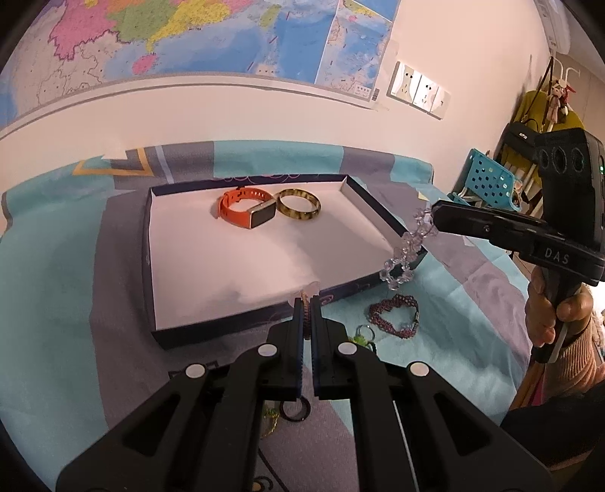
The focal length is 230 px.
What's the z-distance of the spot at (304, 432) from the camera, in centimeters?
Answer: 12.3
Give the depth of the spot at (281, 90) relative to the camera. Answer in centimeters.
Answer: 31.7
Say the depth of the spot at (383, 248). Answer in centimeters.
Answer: 29.6
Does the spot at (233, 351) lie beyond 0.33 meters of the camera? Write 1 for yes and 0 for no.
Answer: 0
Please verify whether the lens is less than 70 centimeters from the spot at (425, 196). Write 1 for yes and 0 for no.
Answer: 1
